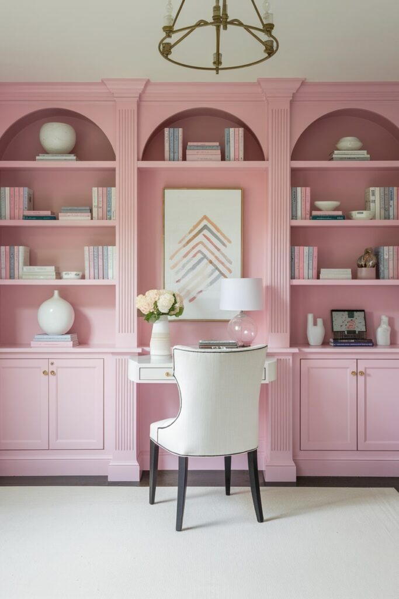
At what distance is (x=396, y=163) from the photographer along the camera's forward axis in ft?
11.6

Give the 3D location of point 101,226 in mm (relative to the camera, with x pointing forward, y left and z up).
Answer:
(3744, 752, 561)

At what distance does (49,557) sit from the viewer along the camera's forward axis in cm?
242

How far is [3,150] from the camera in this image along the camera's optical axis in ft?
12.4

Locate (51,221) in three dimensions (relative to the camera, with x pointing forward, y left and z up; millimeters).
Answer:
(3523, 1077, 566)

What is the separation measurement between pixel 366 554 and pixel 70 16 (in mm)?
3224

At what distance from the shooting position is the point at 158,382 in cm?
317

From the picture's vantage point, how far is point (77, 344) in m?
3.69

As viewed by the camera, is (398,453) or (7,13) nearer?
(7,13)

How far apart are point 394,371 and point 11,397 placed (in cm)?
279

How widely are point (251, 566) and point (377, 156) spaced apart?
10.0 ft

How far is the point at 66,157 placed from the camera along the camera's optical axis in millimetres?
3551

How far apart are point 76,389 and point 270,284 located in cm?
161

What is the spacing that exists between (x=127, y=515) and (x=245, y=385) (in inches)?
42.5

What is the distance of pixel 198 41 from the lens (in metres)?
2.92

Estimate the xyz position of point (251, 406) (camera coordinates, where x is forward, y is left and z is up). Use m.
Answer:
(2.73, -0.29, -0.60)

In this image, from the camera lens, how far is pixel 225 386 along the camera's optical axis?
8.56 ft

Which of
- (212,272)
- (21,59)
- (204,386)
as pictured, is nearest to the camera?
(204,386)

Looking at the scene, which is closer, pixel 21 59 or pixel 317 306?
pixel 21 59

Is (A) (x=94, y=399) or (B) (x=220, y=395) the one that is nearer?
(B) (x=220, y=395)

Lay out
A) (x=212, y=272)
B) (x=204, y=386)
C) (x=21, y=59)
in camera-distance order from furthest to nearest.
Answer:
(x=212, y=272)
(x=21, y=59)
(x=204, y=386)

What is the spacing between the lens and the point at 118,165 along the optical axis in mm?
3527

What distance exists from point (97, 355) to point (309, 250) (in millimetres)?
1730
